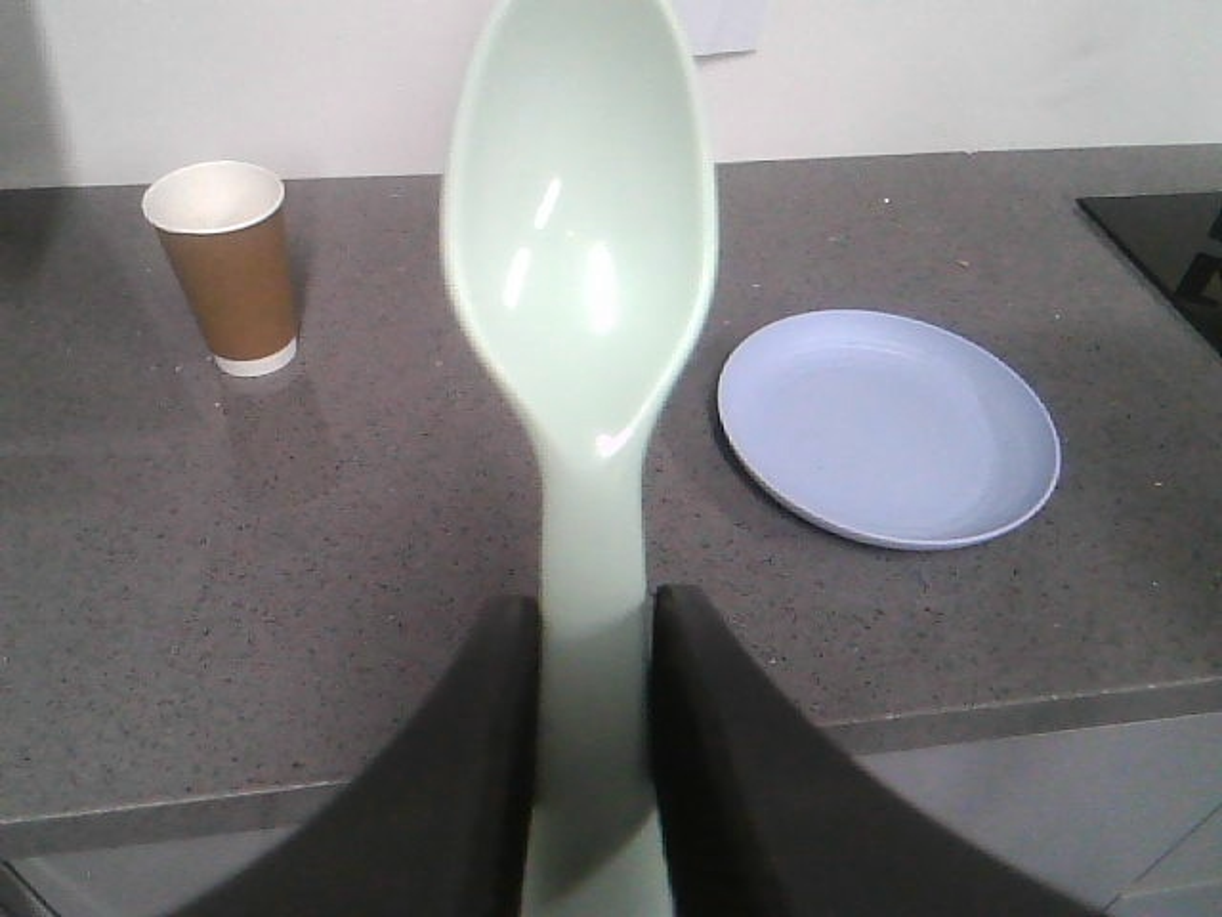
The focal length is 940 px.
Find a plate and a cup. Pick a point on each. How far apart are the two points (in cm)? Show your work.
Plate: pixel (875, 421), depth ≈ 66.3 cm
Cup: pixel (214, 211), depth ≈ 64.9 cm
Gap in the image plane ≈ 48.0 cm
Depth gap = 66.3 − 64.9 = 1.4 cm
Total distance = √(gap in the image plane² + depth gap²) = √(48.0² + 1.4²) = 48.0 cm
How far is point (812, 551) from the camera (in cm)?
58.8
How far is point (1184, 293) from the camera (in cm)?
79.0
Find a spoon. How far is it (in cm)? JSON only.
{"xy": [579, 199], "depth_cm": 15.0}
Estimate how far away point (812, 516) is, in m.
0.58
